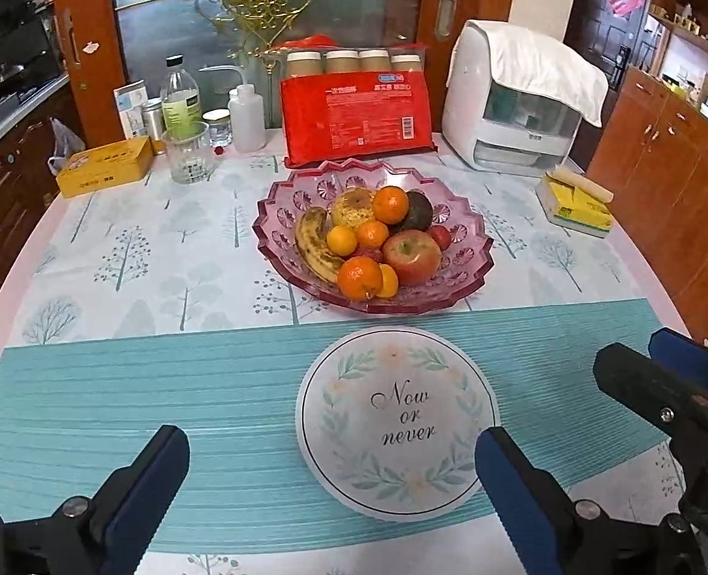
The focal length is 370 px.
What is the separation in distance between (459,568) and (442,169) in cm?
63.2

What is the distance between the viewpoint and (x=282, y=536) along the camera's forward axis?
250 mm

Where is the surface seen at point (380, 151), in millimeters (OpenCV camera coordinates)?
(50, -246, 637)

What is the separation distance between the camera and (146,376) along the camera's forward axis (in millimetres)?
333

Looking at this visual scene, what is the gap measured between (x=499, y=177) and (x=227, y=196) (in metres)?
0.510

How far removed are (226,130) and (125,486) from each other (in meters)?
0.699

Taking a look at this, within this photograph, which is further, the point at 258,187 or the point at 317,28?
the point at 317,28

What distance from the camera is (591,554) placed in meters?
0.049

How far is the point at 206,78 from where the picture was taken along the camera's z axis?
1.980 ft

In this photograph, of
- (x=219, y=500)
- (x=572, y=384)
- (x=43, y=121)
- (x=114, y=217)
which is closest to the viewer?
(x=219, y=500)

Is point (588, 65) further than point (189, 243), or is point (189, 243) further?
point (588, 65)

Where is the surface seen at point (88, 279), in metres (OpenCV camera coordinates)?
(-0.360, -0.021, 0.411)

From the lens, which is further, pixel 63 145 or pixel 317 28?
pixel 63 145

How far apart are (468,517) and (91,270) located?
0.550 m

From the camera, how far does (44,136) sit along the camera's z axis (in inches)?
47.71

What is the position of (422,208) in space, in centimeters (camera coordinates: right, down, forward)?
(8.7, -10.0, 45.3)

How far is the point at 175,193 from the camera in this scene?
21.54 inches

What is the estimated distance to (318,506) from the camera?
0.272 meters

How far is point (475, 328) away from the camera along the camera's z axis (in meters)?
0.420

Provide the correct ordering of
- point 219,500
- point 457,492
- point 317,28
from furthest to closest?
1. point 317,28
2. point 457,492
3. point 219,500

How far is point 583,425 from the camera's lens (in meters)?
0.343

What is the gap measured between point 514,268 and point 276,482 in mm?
419

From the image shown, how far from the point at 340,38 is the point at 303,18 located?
9.1 cm
